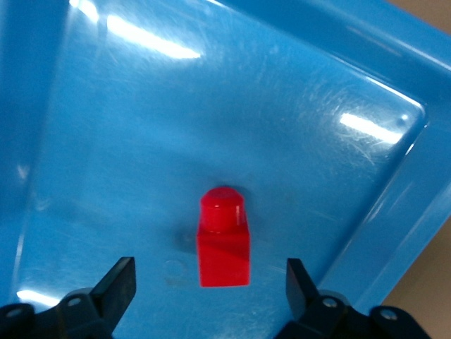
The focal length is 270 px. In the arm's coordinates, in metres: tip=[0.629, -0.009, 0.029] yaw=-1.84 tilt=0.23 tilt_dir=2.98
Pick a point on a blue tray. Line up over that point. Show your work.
Blue tray: pixel (127, 127)
Where the gripper would land: (210, 276)
Gap right in the picture ≈ -0.046 m
Gap up in the picture ≈ 0.086 m
Picture right, in the arm's axes = (cos(yaw), sin(yaw)) = (cos(-1.84), sin(-1.84)) = (-0.266, -0.964)
Picture up, in the arm's axes = (-sin(yaw), cos(yaw)) = (0.964, -0.266)
Move = gap right × picture right + gap up × picture up = -0.046 × (-0.266, -0.964) + 0.086 × (0.964, -0.266) = (0.095, 0.021) m
Target = tip + move = (0.629, -0.009) + (0.095, 0.021) = (0.724, 0.012) m
Length of the move = √(0.095² + 0.021²) = 0.097 m
Lined up already (within 0.02 m)? 0.097 ≥ 0.02, so no
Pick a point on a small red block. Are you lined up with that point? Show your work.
Small red block: pixel (223, 240)
Where the gripper would land: (210, 276)
Gap right in the picture ≈ 0.009 m
Gap up in the picture ≈ 0.027 m
Picture right, in the arm's axes = (cos(yaw), sin(yaw)) = (cos(-1.84), sin(-1.84)) = (-0.266, -0.964)
Picture up, in the arm's axes = (-sin(yaw), cos(yaw)) = (0.964, -0.266)
Move = gap right × picture right + gap up × picture up = 0.009 × (-0.266, -0.964) + 0.027 × (0.964, -0.266) = (0.024, -0.016) m
Target = tip + move = (0.629, -0.009) + (0.024, -0.016) = (0.653, -0.025) m
Length of the move = √(0.024² + (-0.016)²) = 0.029 m
Lined up (within 0.02 m)? 0.029 ≥ 0.02, so no
